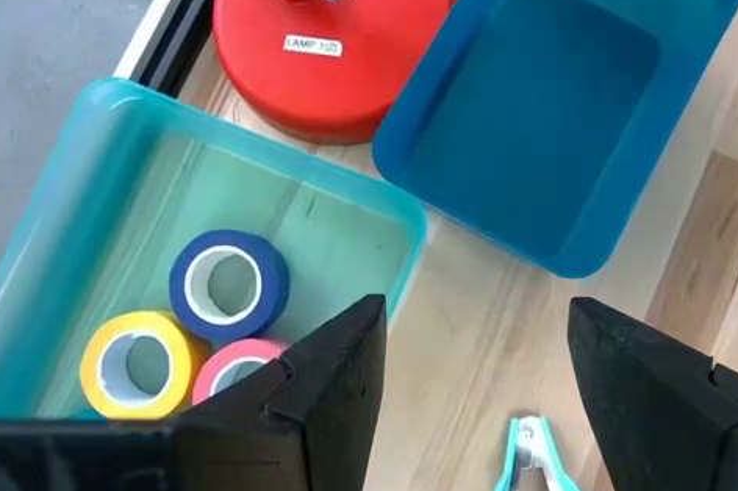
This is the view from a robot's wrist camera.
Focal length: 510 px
Report fingertip-to-tape tray at (118, 189) range. (Unit: cm) Just the number. -> 27.8
